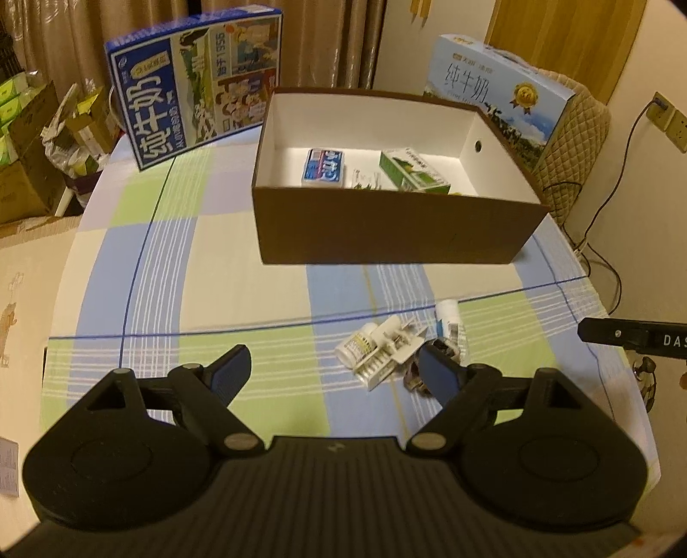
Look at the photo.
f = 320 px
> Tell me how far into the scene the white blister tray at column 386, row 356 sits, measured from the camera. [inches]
11
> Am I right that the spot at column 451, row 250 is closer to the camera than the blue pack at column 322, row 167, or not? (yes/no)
yes
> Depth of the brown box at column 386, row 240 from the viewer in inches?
14
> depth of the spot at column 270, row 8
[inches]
15
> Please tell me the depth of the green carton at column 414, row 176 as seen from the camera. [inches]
17
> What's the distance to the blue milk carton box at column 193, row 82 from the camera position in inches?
16
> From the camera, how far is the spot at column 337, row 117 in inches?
18
